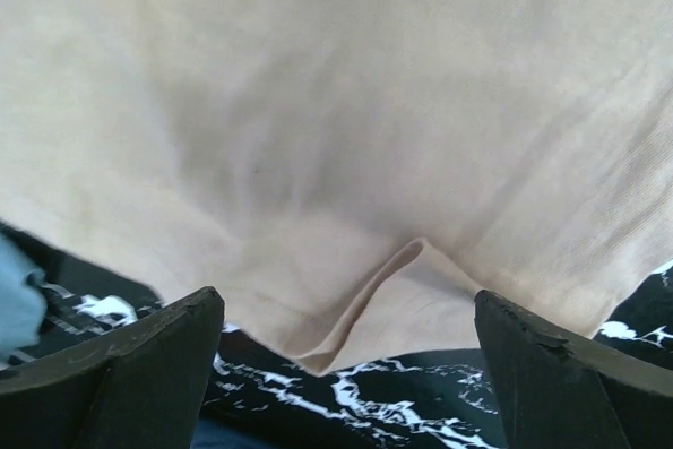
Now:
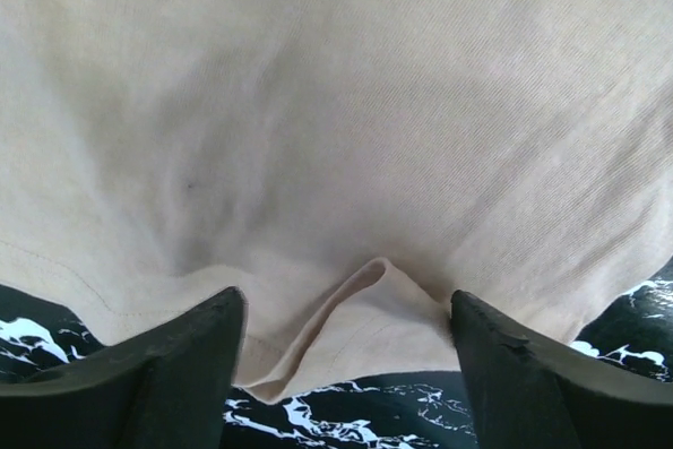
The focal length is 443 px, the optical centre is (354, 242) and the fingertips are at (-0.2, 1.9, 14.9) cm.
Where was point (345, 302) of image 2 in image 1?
[389, 279]
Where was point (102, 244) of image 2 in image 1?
[180, 226]
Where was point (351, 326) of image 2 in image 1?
[394, 303]
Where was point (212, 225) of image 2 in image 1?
[273, 206]
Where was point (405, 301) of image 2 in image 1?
[444, 278]
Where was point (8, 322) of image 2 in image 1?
[100, 300]
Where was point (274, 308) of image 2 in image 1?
[325, 286]
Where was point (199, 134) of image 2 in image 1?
[265, 126]
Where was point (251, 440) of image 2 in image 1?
[301, 420]
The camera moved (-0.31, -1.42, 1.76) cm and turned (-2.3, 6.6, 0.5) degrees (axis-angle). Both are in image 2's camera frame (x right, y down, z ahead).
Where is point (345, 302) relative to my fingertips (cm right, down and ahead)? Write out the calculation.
In image 1: (389, 279)
Lens distortion: small
With the camera's turn undone = (389, 279) rotated by (2.3, -6.6, -0.5) degrees = (338, 261)
Shift in y = 261 − 302 = -41 px
Pixels from centre = 261 − 242 = 19 px
Depth = (focal length × move down − pixels from centre × move ahead) / shift = (443 × (-1.42) − 19 × 1.76) / (-41) = (-629.06 − 33.44) / (-41) = -662.5 / (-41) = 16.2 cm
Right of the camera = (x − centre x) × depth / focal length = (345 − 354) × 16.2 / 443 = -0.3 cm
Down from the camera = (y − centre y) × depth / focal length = (302 − 242) × 16.2 / 443 = 2.2 cm
From the fingertips = (right, down, depth) − fingertips = (-0.3, 2.2, 16.2) − (-0.2, 1.9, 14.9) = (-0.1, 0.3, 1.3) cm
If I closed now, would that point be between the fingertips? maybe
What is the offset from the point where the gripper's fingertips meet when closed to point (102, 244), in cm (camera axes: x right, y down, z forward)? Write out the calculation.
In image 1: (180, 226)
Lens distortion: small
With the camera's turn undone = (180, 226) rotated by (2.3, -6.6, -0.5) degrees = (117, 209)
Shift in y = 209 − 244 = -35 px
Pixels from centre = 209 − 242 = -33 px
Depth = (focal length × move down − pixels from centre × move ahead) / shift = (443 × (-1.42) − (-33) × 1.76) / (-35) = (-629.06 − (-58.08)) / (-35) = -570.98 / (-35) = 16.3 cm
Right of the camera = (x − centre x) × depth / focal length = (102 − 354) × 16.3 / 443 = -9.3 cm
Down from the camera = (y − centre y) × depth / focal length = (244 − 242) × 16.3 / 443 = 0.1 cm
From the fingertips = (right, down, depth) − fingertips = (-9.3, 0.1, 16.3) − (-0.2, 1.9, 14.9) = (-9.1, -1.8, 1.4) cm
If I closed now, would that point be between the fingertips? no
